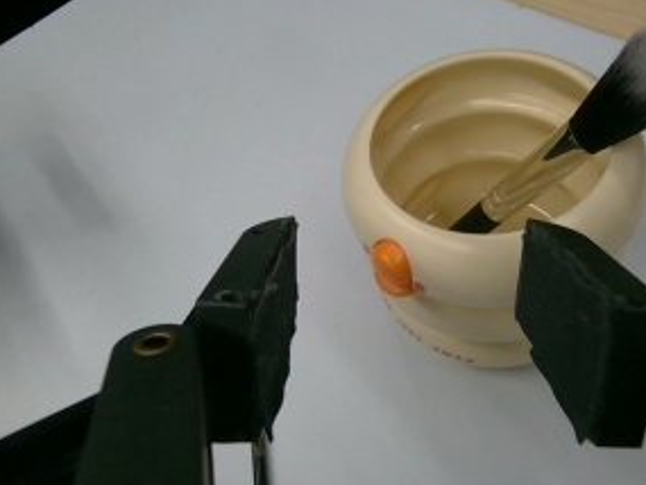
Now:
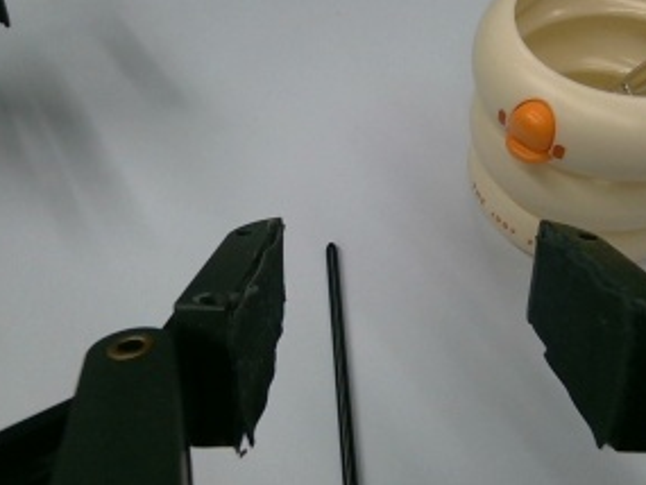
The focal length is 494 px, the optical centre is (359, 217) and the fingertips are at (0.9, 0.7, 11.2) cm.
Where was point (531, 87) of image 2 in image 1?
[382, 227]
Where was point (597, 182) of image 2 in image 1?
[462, 308]
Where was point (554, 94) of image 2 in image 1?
[402, 234]
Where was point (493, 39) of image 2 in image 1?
[352, 177]
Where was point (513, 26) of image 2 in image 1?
[366, 163]
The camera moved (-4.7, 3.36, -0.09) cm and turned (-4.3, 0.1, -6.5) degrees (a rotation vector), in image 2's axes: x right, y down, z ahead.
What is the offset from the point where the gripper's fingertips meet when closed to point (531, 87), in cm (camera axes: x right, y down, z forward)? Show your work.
Same point in image 1: (382, 227)
Lens distortion: small
Corrected for the turn = (382, 227) rotated by (4.3, -0.1, 6.5) degrees = (382, 192)
Shift in x = 382 − 531 = -149 px
Pixels from centre = 382 − 359 = 23 px
Depth = (focal length × move right − pixels from centre × move ahead) ÷ shift = (494 × (-4.7) − 23 × (-0.09)) ÷ (-149) = (-2321.8 − (-2.07)) ÷ (-149) = -2319.73 ÷ (-149) = 15.6 cm
Right of the camera = (x − centre x) × depth ÷ focal length = (531 − 359) × 15.6 ÷ 494 = 5.4 cm
Down from the camera = (y − centre y) × depth ÷ focal length = (87 − 217) × 15.6 ÷ 494 = -4.1 cm
Offset = (right, down, depth) − fingertips = (5.4, -4.1, 15.6) − (0.9, 0.7, 11.2) = (4.5, -4.8, 4.4) cm
If I closed now, would that point be between the fingertips? no
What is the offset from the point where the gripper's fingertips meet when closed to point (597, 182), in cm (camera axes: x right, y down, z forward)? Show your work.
Same point in image 1: (462, 308)
Lens distortion: small
Corrected for the turn = (462, 308) rotated by (4.3, -0.1, 6.5) degrees = (451, 281)
Shift in x = 451 − 597 = -146 px
Pixels from centre = 451 − 359 = 92 px
Depth = (focal length × move right − pixels from centre × move ahead) ÷ shift = (494 × (-4.7) − 92 × (-0.09)) ÷ (-146) = (-2321.8 − (-8.28)) ÷ (-146) = -2313.52 ÷ (-146) = 15.8 cm
Right of the camera = (x − centre x) × depth ÷ focal length = (597 − 359) × 15.8 ÷ 494 = 7.6 cm
Down from the camera = (y − centre y) × depth ÷ focal length = (182 − 217) × 15.8 ÷ 494 = -1.1 cm
Offset = (right, down, depth) − fingertips = (7.6, -1.1, 15.8) − (0.9, 0.7, 11.2) = (6.7, -1.8, 4.6) cm
If I closed now, would that point be between the fingertips? no
